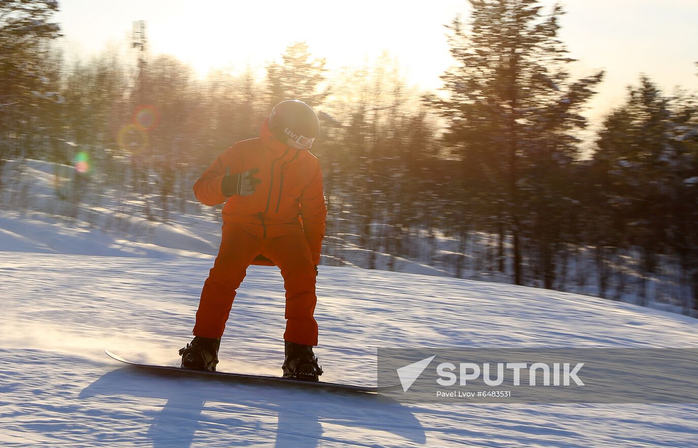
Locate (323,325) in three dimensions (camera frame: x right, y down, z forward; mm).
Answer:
(-187, 732, 4590)

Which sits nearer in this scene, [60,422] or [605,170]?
[60,422]

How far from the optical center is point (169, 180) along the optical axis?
710 inches

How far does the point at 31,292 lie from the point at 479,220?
36.4 feet

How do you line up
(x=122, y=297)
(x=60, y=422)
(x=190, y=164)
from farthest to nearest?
(x=190, y=164)
(x=122, y=297)
(x=60, y=422)

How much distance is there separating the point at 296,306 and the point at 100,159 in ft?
59.3

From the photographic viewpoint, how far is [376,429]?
8.16 feet

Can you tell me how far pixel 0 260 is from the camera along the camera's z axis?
22.9ft

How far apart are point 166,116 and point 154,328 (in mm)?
19182

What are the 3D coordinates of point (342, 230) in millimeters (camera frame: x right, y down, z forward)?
(-146, 147, 15282)

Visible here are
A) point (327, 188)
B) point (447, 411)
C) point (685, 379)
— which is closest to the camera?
point (447, 411)

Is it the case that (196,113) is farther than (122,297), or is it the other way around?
(196,113)

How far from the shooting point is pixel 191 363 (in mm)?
3072

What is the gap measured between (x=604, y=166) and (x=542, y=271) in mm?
2665

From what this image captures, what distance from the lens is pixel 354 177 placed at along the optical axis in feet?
52.0

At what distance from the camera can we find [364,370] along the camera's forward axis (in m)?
3.45

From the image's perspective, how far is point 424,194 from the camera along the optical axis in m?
15.1

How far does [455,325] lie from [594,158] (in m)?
10.3

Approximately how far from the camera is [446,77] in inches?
576

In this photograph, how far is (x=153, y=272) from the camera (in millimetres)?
6873

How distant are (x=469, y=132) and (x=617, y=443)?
1234 cm

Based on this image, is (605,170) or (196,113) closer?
(605,170)

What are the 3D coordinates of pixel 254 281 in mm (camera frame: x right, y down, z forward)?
(-978, 595, 6574)
